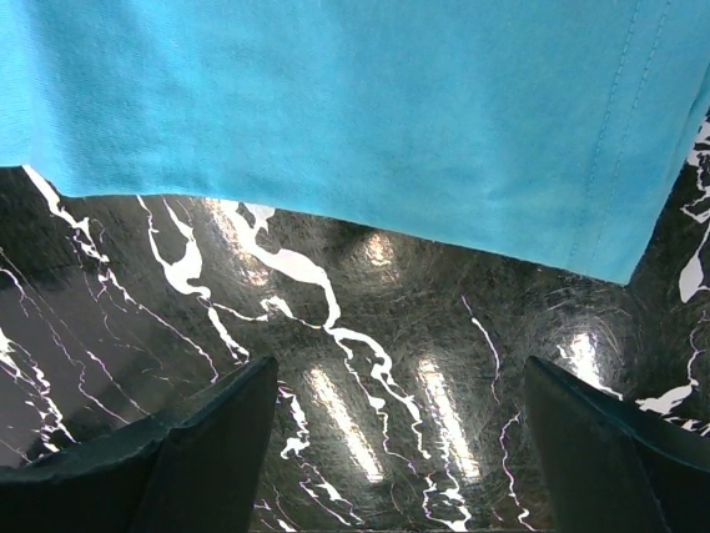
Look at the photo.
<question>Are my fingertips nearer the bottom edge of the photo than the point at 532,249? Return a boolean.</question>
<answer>True</answer>
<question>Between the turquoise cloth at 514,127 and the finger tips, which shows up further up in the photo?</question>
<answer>The turquoise cloth at 514,127</answer>
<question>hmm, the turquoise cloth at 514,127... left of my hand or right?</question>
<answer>right</answer>
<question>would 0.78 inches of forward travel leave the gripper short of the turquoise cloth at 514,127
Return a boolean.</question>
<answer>True</answer>
